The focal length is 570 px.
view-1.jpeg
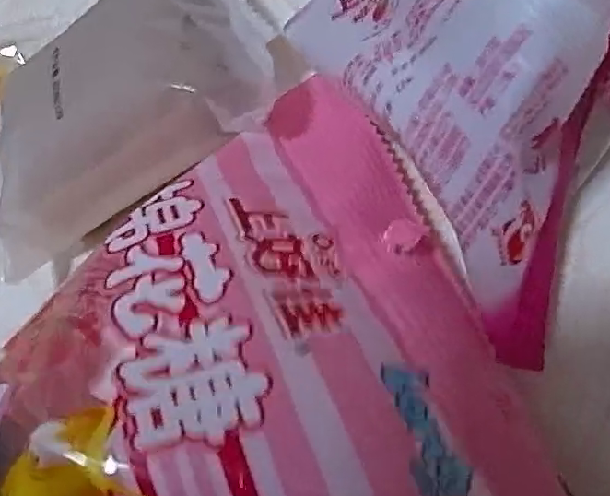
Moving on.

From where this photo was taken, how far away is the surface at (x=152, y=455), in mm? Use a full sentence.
The range from the camera to the surface at (x=152, y=455) is 85 mm.
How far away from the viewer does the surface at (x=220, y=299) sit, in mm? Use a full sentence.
The surface at (x=220, y=299) has a depth from the camera of 102 mm.
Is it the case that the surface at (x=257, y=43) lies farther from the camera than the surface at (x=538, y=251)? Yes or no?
Yes.
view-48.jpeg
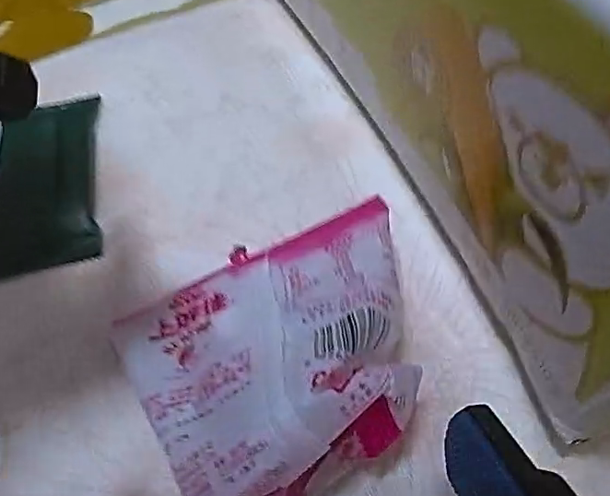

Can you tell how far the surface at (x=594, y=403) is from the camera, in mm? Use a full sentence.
In this image, the depth of the surface at (x=594, y=403) is roughly 143 mm.
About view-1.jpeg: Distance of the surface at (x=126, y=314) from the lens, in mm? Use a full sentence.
Measured from the camera, the surface at (x=126, y=314) is 102 mm away.
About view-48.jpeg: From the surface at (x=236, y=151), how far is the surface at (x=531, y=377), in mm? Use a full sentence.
Measured point to point, the surface at (x=236, y=151) and the surface at (x=531, y=377) are 146 mm apart.
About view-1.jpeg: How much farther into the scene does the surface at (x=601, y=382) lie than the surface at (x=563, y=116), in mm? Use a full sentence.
Along the optical axis, the surface at (x=601, y=382) is offset behind the surface at (x=563, y=116) by 22 mm.
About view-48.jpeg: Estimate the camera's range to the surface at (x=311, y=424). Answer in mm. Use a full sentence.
The surface at (x=311, y=424) is at a depth of 120 mm.
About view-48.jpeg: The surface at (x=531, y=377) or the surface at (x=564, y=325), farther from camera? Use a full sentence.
Depth comparison of the surface at (x=531, y=377) and the surface at (x=564, y=325): the farther is the surface at (x=531, y=377).
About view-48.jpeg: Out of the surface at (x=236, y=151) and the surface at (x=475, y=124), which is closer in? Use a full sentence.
Of the surface at (x=236, y=151) and the surface at (x=475, y=124), the camera is closer to the surface at (x=475, y=124).
